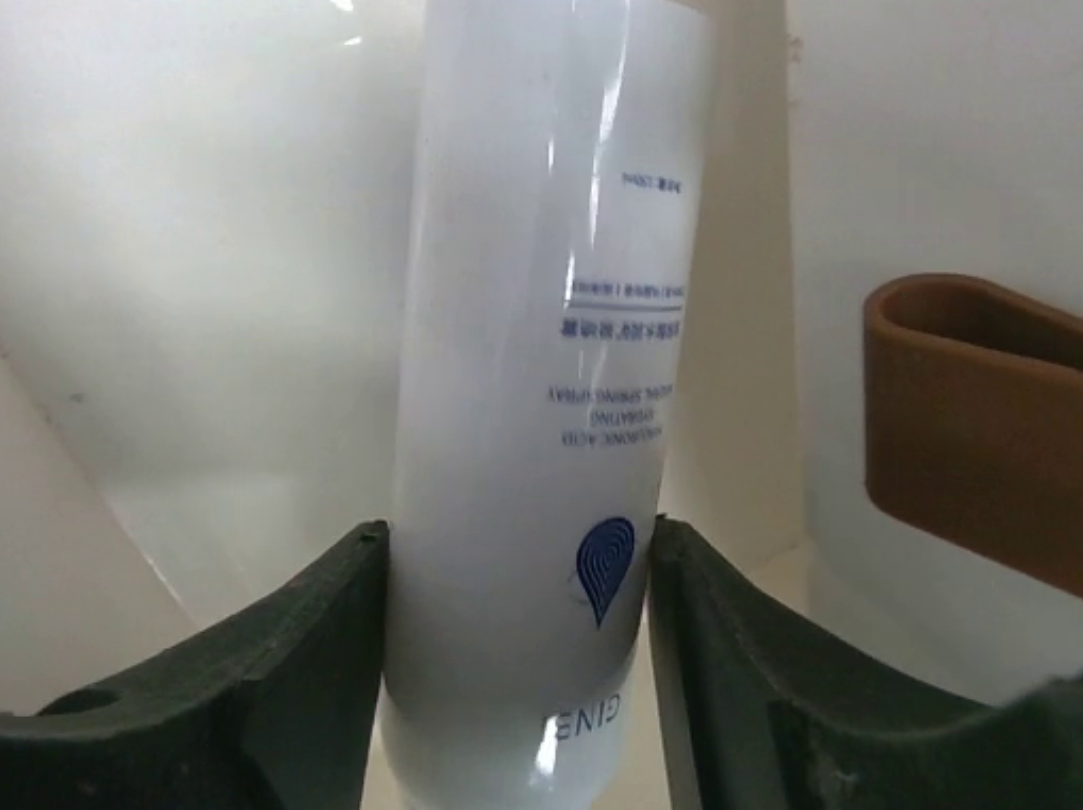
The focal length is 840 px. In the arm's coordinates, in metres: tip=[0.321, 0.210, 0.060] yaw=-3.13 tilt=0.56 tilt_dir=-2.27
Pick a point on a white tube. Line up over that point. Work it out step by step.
White tube: pixel (564, 107)
Spot straight below the gripper: (531, 542)
Offset right in the image ≈ -0.001 m
Offset up in the image ≈ 0.074 m
Image right, in the arm's axes = (cos(yaw), sin(yaw)) = (cos(-3.13), sin(-3.13)) = (-1.000, -0.012)
Image up, in the arm's axes = (-sin(yaw), cos(yaw)) = (0.012, -1.000)
Move = offset right × image right + offset up × image up = -0.001 × (-1.000, -0.012) + 0.074 × (0.012, -1.000) = (0.002, -0.074) m
New position = tip + move = (0.321, 0.210) + (0.002, -0.074) = (0.323, 0.136) m
Distance to move = √(0.002² + (-0.074)²) = 0.074 m
Lined up before the move (within 0.02 m)? 0.074 ≥ 0.02, so no
